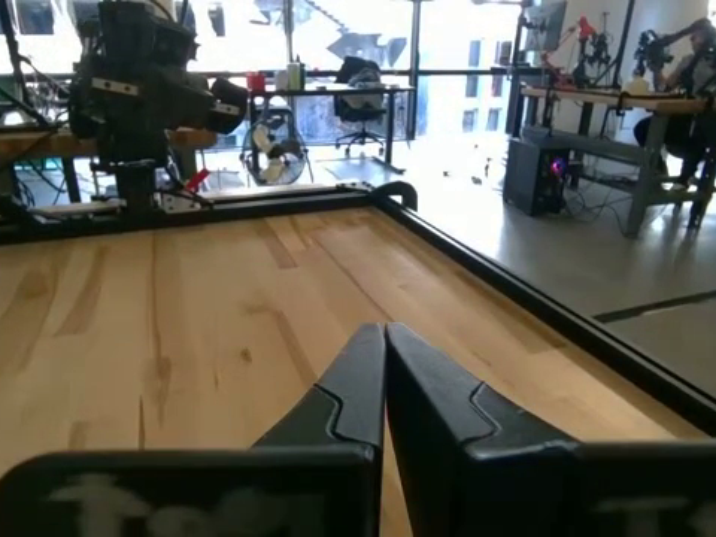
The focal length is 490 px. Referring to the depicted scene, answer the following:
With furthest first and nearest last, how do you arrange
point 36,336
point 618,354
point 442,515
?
point 36,336 → point 618,354 → point 442,515

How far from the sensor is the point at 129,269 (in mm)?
569

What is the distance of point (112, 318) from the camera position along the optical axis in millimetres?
462

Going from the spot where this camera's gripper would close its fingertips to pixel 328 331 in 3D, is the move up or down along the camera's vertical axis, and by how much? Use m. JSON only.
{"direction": "down", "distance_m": 0.041}

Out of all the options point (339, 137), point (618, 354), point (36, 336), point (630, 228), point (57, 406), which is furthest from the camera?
point (339, 137)

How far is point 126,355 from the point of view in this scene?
16.03 inches

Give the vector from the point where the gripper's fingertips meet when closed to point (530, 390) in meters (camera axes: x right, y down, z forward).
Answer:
(0.125, 0.076, 0.268)

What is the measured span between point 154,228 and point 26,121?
1403mm

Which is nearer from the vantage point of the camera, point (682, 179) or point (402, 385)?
point (402, 385)

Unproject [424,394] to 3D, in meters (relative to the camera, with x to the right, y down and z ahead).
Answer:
(0.010, 0.019, 0.073)

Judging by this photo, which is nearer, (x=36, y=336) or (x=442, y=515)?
(x=442, y=515)

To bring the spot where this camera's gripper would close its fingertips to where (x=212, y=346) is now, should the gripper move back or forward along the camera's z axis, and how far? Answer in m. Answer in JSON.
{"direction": "forward", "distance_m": 0.313}

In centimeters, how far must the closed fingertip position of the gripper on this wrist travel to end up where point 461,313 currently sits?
38.7

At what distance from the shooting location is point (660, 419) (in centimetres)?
34.9

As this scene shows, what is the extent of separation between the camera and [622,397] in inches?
14.58

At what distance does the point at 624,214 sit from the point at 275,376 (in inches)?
142.08

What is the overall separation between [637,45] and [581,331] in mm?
3923

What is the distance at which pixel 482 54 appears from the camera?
4.660m

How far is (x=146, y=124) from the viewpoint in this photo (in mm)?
527

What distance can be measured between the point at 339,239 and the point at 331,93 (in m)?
3.812

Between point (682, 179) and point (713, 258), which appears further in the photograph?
point (682, 179)

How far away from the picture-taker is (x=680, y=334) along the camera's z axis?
2039mm

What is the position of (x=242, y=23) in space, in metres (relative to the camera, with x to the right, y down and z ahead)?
(-1.003, -2.128, 4.155)

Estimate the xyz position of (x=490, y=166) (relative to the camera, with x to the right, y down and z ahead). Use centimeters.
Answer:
(115.1, -89.3, 427.1)

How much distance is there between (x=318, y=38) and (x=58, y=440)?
15.272ft

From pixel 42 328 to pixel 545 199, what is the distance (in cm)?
348.2

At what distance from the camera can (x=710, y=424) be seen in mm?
337
